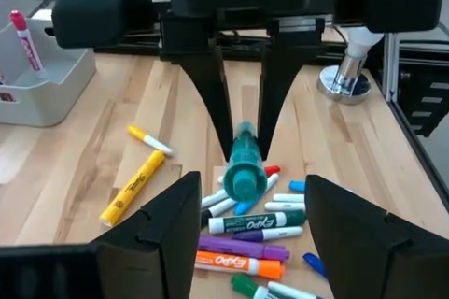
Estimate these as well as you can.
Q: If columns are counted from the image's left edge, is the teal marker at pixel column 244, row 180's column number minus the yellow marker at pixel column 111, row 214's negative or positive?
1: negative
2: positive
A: 2
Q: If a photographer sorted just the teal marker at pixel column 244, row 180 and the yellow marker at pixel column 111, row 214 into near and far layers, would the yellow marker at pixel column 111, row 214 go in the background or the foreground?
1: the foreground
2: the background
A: 2
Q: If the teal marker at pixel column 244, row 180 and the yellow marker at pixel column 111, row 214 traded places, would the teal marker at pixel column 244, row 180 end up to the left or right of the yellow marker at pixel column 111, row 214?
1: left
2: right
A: 1
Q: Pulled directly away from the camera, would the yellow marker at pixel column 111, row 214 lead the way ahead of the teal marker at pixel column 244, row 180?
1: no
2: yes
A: 2
